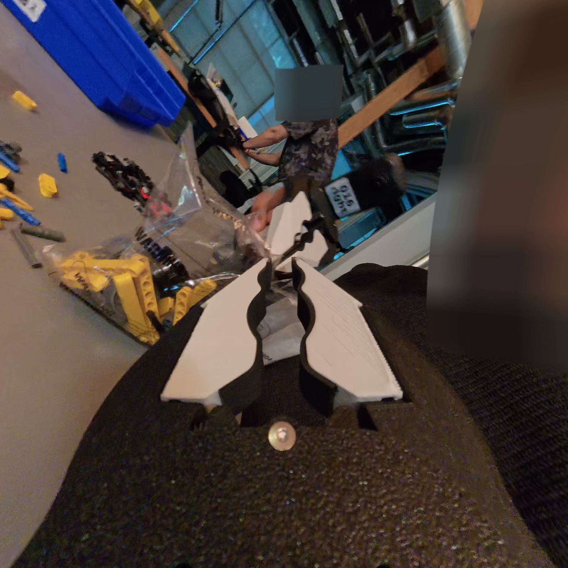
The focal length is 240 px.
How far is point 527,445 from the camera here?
0.519 feet

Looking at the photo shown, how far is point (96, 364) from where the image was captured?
161 millimetres

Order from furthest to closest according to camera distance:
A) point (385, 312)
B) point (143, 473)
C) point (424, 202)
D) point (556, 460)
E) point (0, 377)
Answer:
point (424, 202) > point (385, 312) > point (556, 460) > point (0, 377) > point (143, 473)

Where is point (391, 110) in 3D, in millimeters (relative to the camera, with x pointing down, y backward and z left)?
(-2117, -2903, -1314)

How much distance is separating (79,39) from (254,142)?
148.7cm

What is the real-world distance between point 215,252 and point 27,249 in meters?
0.137

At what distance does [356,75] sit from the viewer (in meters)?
3.788

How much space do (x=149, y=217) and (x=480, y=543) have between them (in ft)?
0.549

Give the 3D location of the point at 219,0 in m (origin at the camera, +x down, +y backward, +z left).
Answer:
(-4.219, -3.542, 0.965)

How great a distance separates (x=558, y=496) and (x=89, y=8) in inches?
26.66

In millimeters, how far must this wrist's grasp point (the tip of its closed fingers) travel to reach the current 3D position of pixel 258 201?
118

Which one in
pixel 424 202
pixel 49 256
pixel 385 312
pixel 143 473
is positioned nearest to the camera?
pixel 143 473

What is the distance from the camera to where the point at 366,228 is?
485.4 cm

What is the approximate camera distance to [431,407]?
6.1 cm

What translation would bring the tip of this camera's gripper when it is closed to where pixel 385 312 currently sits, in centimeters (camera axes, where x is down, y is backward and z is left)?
(5.0, -14.4, -12.7)

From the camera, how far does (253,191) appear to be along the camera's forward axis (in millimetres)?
2423

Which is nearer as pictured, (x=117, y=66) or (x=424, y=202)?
(x=117, y=66)

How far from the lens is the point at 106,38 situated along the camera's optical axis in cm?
33.7

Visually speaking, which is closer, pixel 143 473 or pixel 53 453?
pixel 143 473

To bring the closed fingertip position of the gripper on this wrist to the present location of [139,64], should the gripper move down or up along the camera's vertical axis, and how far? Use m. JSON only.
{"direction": "up", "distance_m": 0.450}

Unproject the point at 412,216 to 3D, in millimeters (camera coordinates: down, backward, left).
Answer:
(-838, -2967, -1597)

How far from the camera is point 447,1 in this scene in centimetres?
182.5

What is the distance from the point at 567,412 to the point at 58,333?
339mm

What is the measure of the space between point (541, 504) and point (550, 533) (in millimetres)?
12

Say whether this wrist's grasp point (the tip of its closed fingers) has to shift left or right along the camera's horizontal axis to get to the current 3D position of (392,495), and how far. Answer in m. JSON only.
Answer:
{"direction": "right", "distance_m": 0.020}

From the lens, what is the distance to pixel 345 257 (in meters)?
3.273

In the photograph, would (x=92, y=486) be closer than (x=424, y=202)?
Yes
